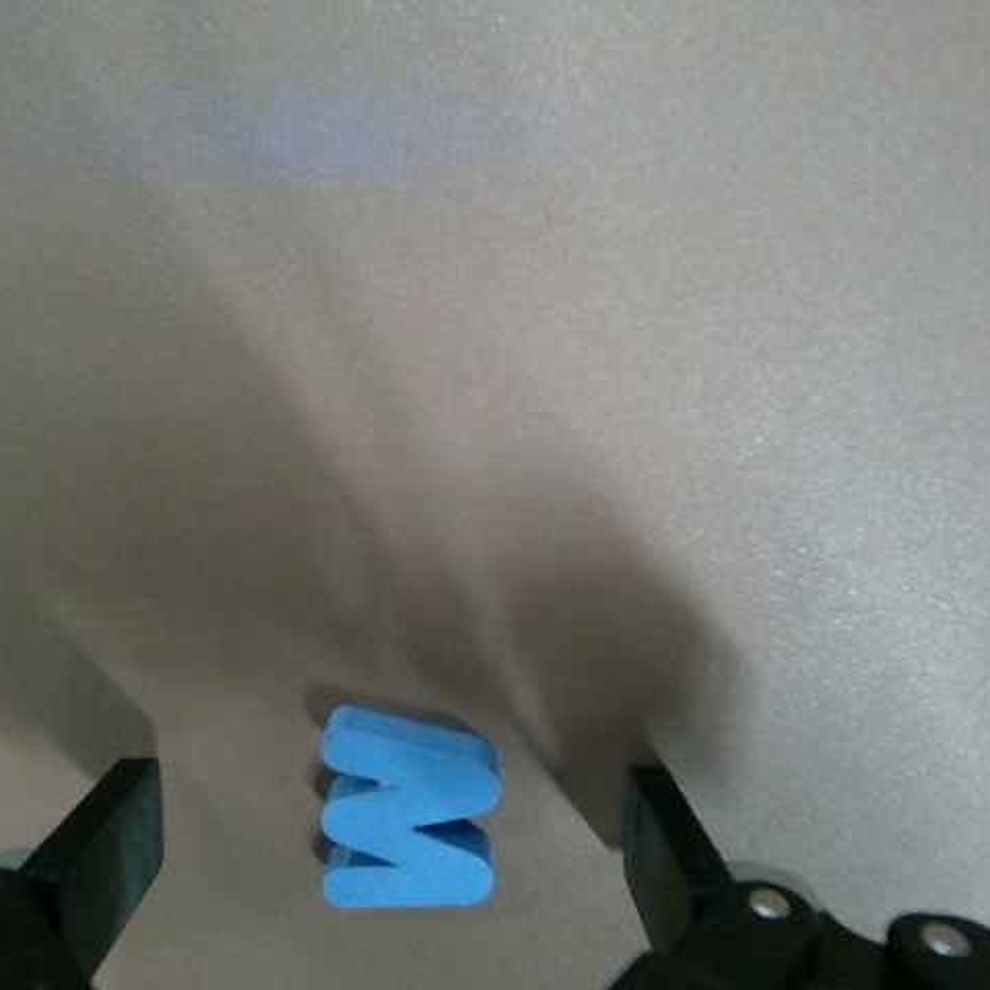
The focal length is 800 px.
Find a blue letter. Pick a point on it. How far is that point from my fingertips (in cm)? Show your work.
Where the fingertips would meet: at (395, 805), depth ~ 16.4 cm
Blue letter: at (413, 778), depth ~ 13.9 cm
Forward = object depth - fingertip depth = 13.9 - 16.4 = -2.5 cm
Right of the fingertips ~ 0.5 cm
Down from the fingertips ~ -1.4 cm
Total distance = sqrt(forward**2 + right**2 + down**2) = sqrt((-2.5)**2 + 0.5**2 + (-1.4)**2) = 2.9 cm
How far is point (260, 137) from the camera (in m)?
0.117
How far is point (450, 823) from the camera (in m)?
0.148
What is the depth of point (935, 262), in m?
0.113
